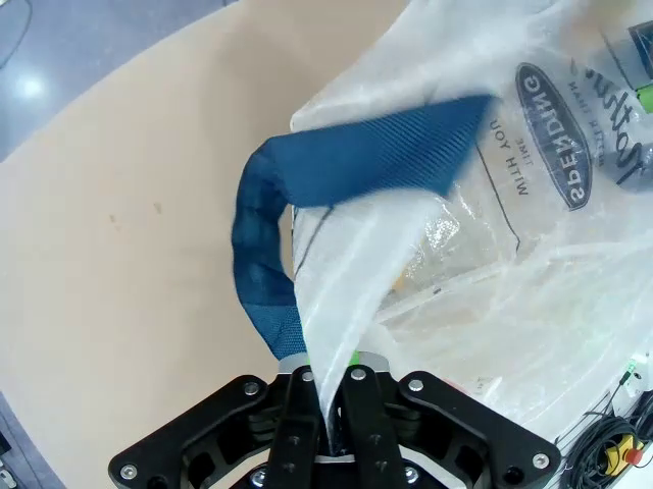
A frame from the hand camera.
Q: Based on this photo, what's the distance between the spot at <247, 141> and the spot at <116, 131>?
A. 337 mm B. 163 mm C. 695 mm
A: B
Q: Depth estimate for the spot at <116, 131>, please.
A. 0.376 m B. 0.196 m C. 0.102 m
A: A
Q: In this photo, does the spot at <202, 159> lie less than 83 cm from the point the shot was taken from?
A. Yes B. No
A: A
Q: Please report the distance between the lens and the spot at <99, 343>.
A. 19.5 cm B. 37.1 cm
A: B
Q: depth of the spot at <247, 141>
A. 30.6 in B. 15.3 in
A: B
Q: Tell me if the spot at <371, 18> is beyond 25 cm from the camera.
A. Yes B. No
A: A
